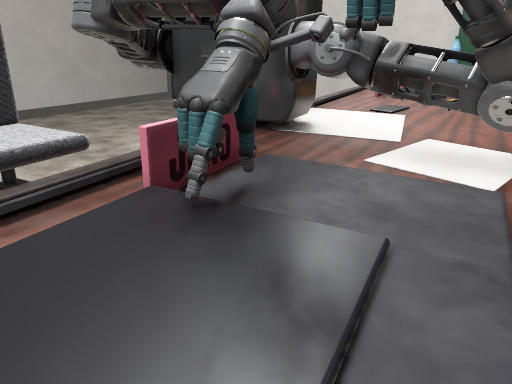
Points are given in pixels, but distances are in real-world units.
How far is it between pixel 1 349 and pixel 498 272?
0.34 m

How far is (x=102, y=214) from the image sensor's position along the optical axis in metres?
0.36

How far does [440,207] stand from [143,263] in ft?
1.06

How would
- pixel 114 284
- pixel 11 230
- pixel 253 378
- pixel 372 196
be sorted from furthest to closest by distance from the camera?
pixel 372 196 > pixel 11 230 > pixel 114 284 > pixel 253 378

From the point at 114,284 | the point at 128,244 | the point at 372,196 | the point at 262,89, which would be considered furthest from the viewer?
the point at 262,89

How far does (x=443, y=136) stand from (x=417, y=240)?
607mm

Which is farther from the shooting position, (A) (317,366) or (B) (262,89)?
(B) (262,89)

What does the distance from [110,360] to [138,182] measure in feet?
1.17

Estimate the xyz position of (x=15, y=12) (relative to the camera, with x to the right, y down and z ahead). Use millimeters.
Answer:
(-3198, -2387, 5146)

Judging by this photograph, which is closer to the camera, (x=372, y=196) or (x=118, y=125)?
(x=372, y=196)

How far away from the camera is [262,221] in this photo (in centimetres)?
35.9

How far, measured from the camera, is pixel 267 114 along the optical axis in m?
0.86

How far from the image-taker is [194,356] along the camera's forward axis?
0.660ft

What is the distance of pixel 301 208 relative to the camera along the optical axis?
417mm

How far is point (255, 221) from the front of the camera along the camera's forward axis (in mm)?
359

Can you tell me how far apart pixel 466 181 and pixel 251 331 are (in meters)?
0.47

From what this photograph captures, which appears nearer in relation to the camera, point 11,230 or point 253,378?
point 253,378

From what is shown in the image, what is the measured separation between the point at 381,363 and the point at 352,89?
5.225 feet

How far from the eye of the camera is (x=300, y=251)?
30.8cm

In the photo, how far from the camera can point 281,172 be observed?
0.54 metres

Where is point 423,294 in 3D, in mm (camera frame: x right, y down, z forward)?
(119, 73, 275)

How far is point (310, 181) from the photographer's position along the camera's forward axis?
503 mm

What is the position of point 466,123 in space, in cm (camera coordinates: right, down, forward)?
(56.4, -18.4, 103.7)
